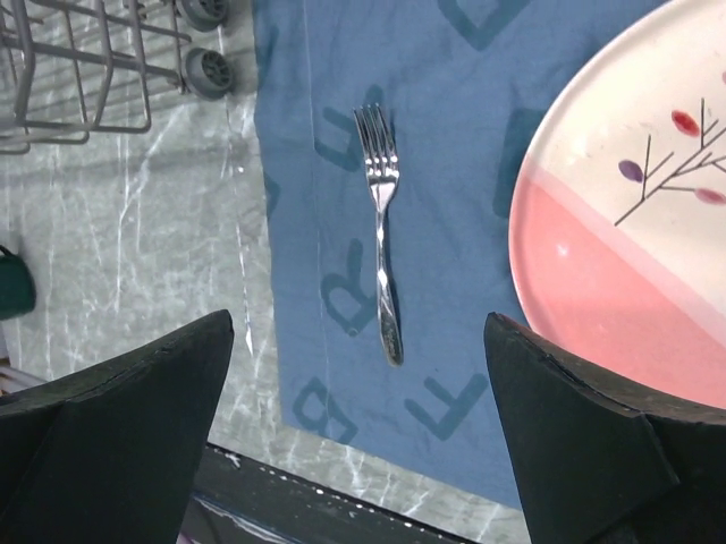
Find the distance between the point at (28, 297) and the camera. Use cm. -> About 55.7 centimetres.
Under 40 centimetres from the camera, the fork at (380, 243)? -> Yes.
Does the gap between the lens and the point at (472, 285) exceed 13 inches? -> No.
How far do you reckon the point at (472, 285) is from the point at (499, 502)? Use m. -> About 0.141 metres.
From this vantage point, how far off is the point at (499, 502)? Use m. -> About 0.277 metres.
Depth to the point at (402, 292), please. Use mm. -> About 285 millimetres.
